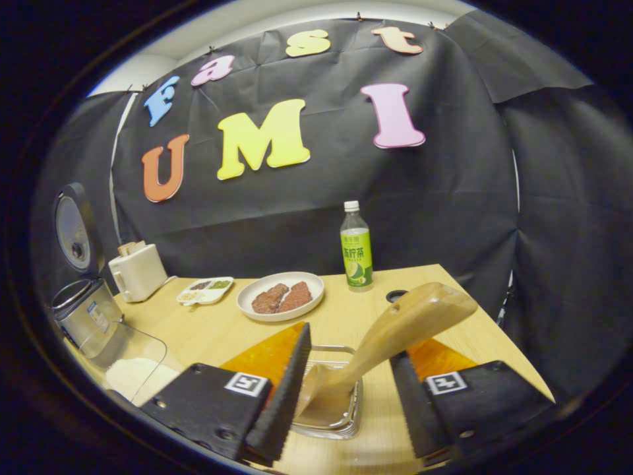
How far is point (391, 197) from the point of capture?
62.7 cm

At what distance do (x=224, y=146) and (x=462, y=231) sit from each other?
36.75 inches

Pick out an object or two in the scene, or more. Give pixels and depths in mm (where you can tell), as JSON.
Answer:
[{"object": "chopstick holder", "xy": [333, 403]}, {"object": "wooden spoon", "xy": [401, 326], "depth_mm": 81}]

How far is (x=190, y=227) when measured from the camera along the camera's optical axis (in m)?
0.742

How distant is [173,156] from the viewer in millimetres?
707

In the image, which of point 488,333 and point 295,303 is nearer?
point 488,333

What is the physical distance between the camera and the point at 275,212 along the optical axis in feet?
2.307

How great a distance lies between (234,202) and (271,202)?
145 millimetres

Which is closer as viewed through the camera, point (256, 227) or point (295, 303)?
point (295, 303)

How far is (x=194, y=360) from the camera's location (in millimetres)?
257

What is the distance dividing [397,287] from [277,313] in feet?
0.889

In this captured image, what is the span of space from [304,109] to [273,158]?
0.766 feet

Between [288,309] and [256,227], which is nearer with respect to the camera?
[288,309]

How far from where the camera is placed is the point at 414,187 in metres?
0.604

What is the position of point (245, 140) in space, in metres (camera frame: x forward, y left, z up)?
(0.672, 0.269, 0.398)

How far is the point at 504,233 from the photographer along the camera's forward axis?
1.814 feet

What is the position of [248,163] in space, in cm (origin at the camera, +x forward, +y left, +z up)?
(68.6, 24.5, 29.6)

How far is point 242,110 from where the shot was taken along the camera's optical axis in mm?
651
